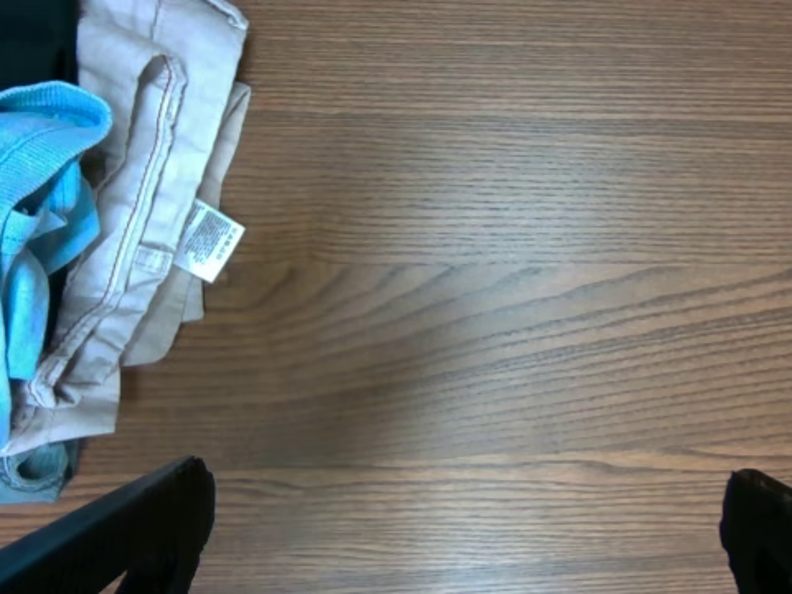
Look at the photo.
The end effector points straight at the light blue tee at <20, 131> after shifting 15.7 centimetres to the left and 4.3 centimetres up.
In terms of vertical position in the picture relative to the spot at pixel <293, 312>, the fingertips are further down.
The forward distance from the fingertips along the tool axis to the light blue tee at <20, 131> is 12.0 centimetres.
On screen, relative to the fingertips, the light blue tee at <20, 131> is higher.
